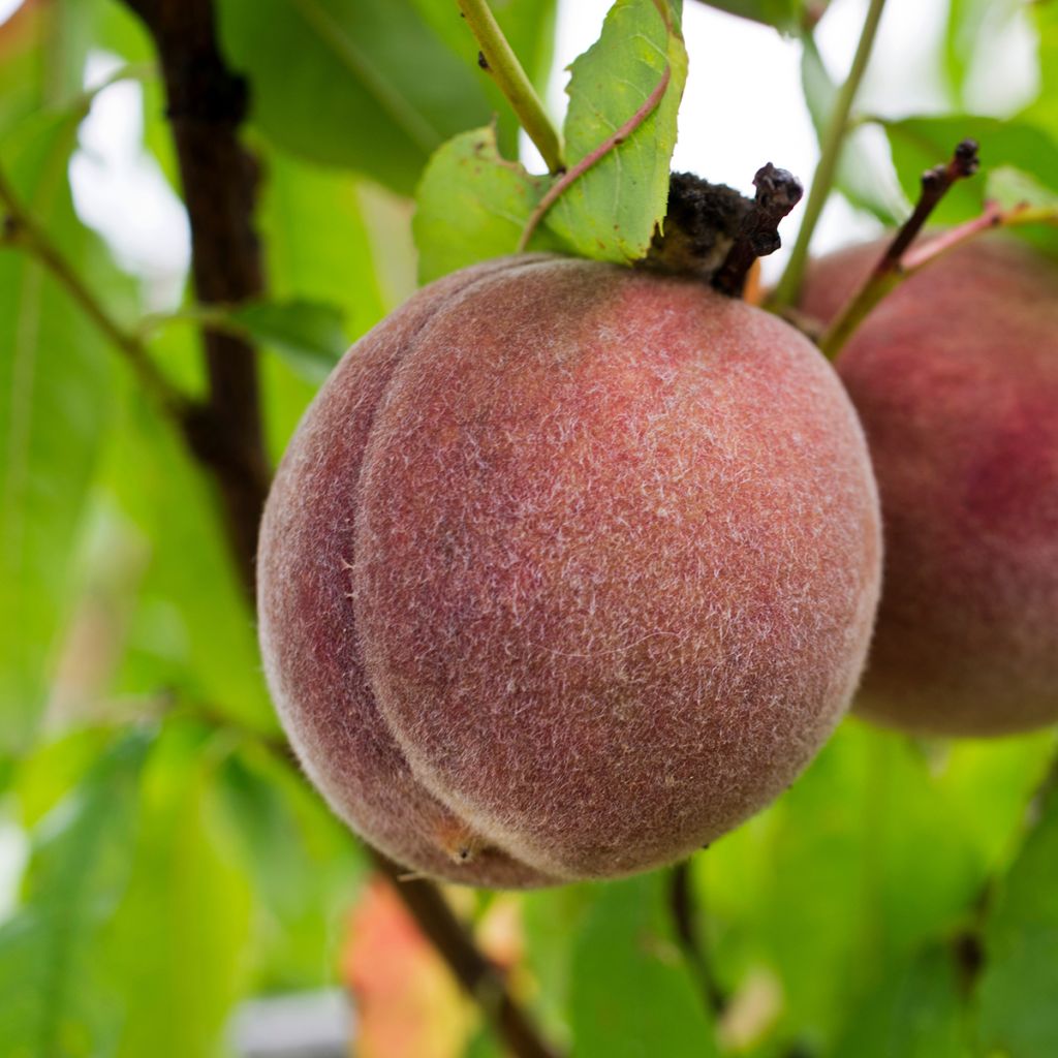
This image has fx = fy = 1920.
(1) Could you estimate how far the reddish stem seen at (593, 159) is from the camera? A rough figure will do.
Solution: Maybe 8 inches.
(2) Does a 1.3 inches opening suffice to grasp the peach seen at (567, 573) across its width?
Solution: no
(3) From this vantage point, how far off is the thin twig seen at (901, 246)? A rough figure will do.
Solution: That's 9 inches.
